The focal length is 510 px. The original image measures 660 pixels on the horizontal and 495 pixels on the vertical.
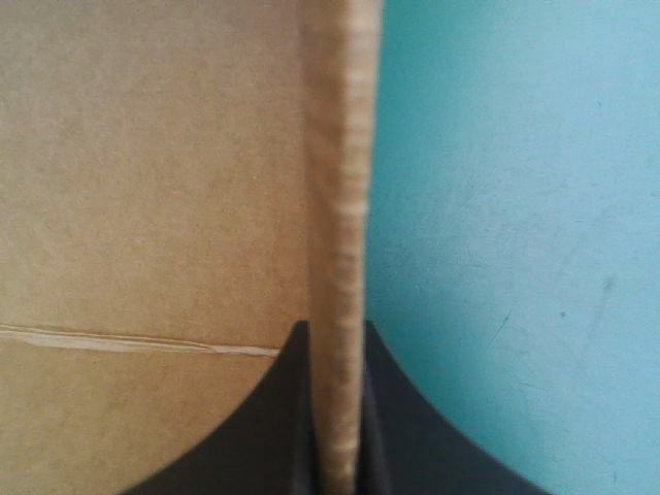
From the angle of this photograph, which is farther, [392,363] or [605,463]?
[605,463]

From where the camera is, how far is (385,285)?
398 millimetres

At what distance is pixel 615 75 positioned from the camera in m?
0.400

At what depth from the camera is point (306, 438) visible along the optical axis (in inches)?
2.90

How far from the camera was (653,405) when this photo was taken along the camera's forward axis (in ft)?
1.069

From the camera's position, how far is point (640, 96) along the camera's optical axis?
0.390 metres

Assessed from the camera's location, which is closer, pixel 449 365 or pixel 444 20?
pixel 449 365

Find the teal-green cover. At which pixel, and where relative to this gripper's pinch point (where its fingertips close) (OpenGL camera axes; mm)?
(516, 205), offset (141, 46, -267)

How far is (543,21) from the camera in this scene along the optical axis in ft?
1.415

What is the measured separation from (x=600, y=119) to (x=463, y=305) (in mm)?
178

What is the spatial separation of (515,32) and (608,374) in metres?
0.280

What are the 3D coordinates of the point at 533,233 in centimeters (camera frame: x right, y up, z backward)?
(15.2, -0.7, -38.0)

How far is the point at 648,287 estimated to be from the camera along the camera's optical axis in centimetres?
34.8

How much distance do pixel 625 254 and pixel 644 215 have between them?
0.105 feet

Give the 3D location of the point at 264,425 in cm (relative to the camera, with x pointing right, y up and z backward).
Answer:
(-1.0, -3.0, -7.6)

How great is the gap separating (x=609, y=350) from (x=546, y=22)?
10.55 inches

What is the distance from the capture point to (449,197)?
406 mm

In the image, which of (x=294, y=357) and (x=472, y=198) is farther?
(x=472, y=198)
